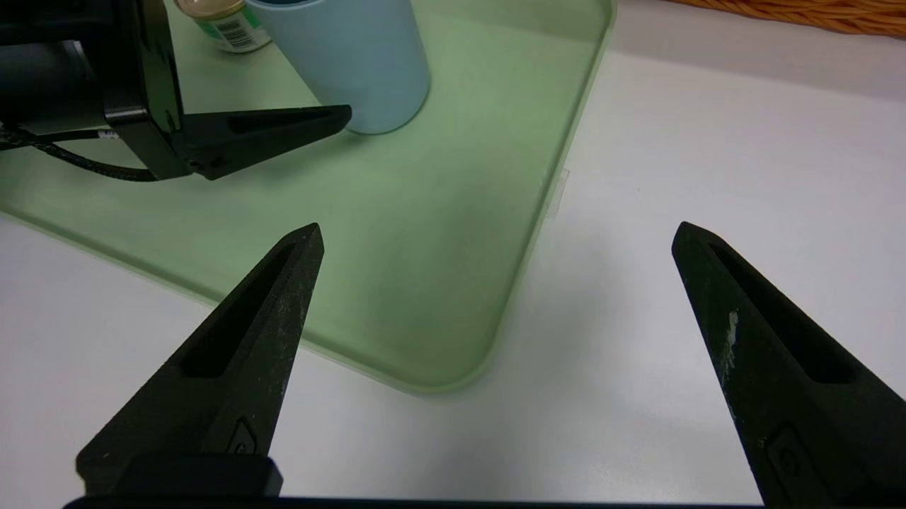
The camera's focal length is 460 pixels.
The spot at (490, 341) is 0.0 cm above the table.
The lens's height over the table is 23.5 cm.
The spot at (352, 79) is 5.8 cm above the table.
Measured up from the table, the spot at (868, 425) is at 15.9 cm.
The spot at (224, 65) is 0.0 cm above the table.
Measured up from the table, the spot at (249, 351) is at 16.5 cm.
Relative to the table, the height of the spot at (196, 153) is 7.9 cm.
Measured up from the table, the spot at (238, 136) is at 7.5 cm.
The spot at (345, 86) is 5.4 cm above the table.
